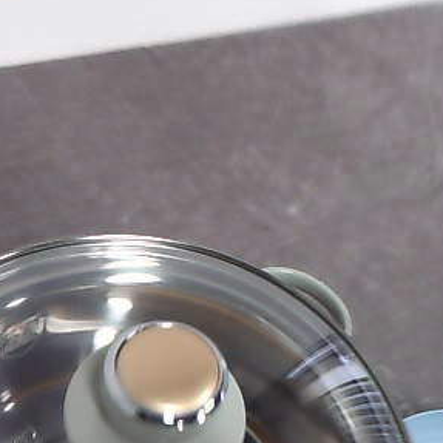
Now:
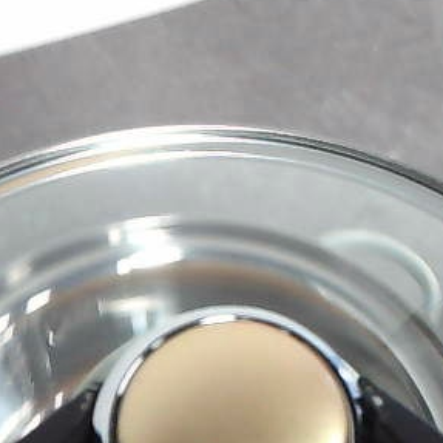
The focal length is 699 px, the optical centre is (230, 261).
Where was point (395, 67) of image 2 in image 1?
[294, 130]
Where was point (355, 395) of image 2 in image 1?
moved
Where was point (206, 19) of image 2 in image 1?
[124, 68]
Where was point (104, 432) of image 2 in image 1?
moved
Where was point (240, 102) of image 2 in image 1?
[156, 148]
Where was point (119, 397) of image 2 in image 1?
moved
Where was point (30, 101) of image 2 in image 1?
out of view
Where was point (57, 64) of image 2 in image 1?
out of view
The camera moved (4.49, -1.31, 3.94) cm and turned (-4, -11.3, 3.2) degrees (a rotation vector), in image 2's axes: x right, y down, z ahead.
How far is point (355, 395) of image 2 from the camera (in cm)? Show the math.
Match in image 1: it moved, so can't triangulate
Depth by eye ≈ 11.6 cm
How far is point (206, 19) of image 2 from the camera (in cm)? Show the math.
Match in image 1: (124, 68)
Lens distortion: small
Without the rotation = (124, 68) rotated by (4, 11.3, -3.2) degrees = (250, 19)
Parallax in x = 250 - 206 = 44 px
Pixels from centre = 250 - 230 = 20 px
Depth = (focal length × move right - pixels from centre × move ahead) / parallax = (699 × 4.49 - 20 × 3.94) / 44 = (3138.51 - 78.8) / 44 = 3059.71 / 44 = 69.5 cm
